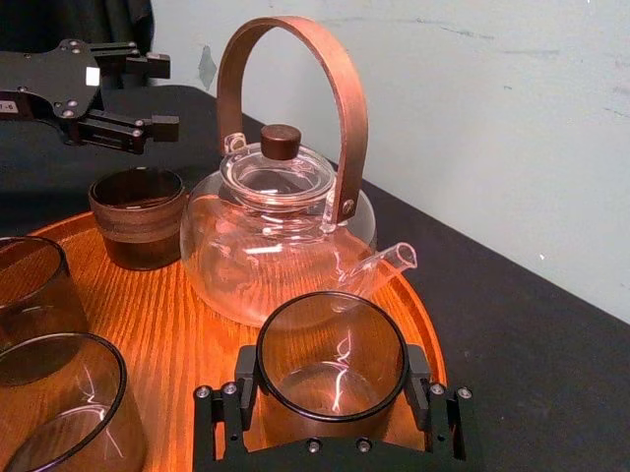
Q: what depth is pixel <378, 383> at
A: 18.9 cm
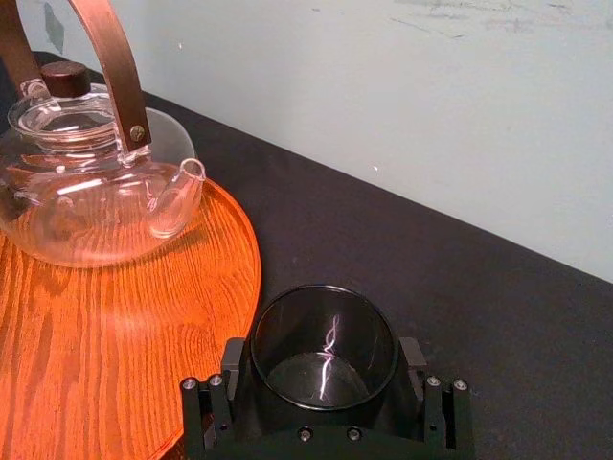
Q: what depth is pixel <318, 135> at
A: 40.3 cm
